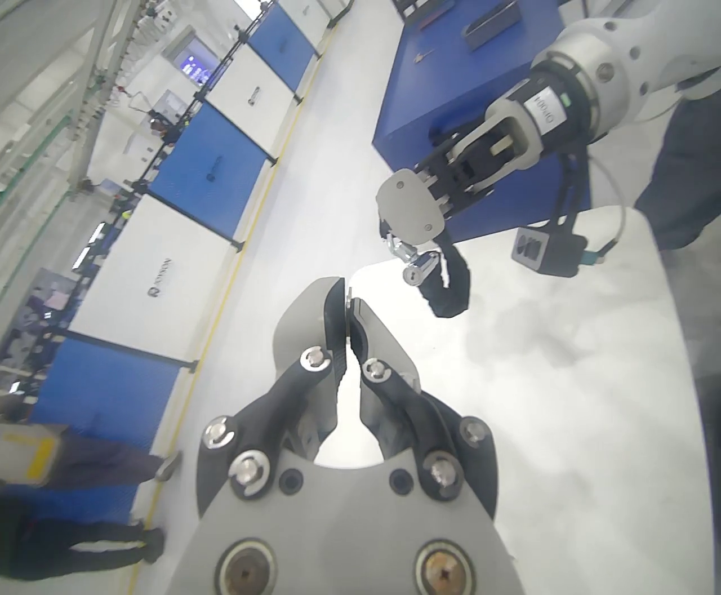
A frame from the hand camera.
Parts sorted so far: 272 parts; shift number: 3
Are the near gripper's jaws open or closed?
Nearly closed at the tips
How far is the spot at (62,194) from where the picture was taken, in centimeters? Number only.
379
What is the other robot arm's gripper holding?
The other arm's gripper is holding a small shiny metal object.
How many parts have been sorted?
272 parts have been sorted so far.
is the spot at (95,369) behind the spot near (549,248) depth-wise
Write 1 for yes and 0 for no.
1
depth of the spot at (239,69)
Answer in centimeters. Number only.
354
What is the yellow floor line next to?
The yellow line on the floor runs next to the row of blue and white panels.
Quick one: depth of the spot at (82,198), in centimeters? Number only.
362
